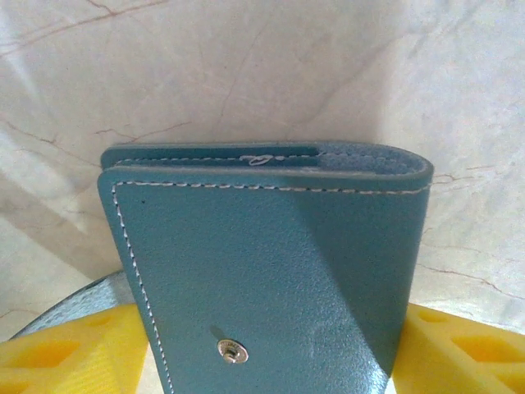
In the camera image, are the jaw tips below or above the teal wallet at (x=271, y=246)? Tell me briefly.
In the camera image, the jaw tips are below the teal wallet at (x=271, y=246).
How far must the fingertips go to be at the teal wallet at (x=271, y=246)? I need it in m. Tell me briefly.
The teal wallet at (x=271, y=246) lies roughly 0.035 meters from the fingertips.
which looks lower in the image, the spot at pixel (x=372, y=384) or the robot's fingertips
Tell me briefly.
In the image, the spot at pixel (x=372, y=384) appears lower than the robot's fingertips.
